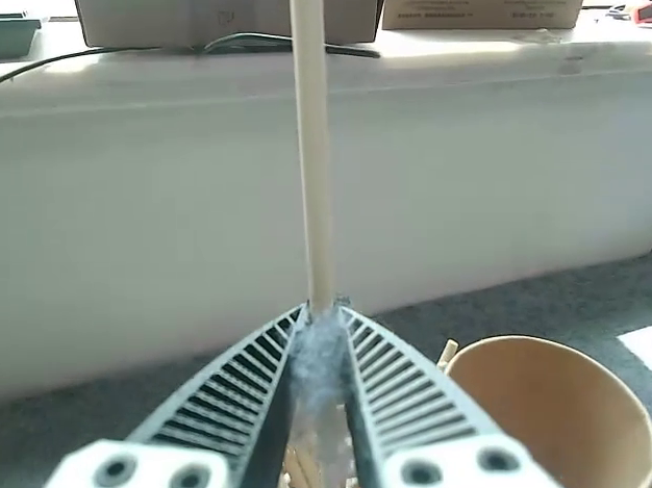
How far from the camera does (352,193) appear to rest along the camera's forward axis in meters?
0.415

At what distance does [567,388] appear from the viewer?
203 millimetres

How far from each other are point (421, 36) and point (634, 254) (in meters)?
0.435

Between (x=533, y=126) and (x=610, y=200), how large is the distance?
0.175 metres

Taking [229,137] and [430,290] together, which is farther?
[430,290]

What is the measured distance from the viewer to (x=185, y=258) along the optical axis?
39.4 centimetres

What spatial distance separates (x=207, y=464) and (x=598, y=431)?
17.7 centimetres

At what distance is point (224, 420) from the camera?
0.092 meters

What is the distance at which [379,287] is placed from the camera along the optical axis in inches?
19.29

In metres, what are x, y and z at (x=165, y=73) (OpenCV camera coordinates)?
(-0.099, -0.105, 0.291)

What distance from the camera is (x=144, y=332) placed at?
0.419 m

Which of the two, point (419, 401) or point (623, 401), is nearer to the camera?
point (419, 401)

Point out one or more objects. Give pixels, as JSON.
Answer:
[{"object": "single wooden chopstick", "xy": [311, 151]}]

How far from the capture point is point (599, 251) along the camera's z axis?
23.01 inches

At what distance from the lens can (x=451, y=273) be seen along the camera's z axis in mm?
516

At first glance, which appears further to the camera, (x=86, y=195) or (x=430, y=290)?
(x=430, y=290)

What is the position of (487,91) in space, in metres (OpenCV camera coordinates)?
(0.137, -0.130, 0.400)

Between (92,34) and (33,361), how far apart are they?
27.4 centimetres
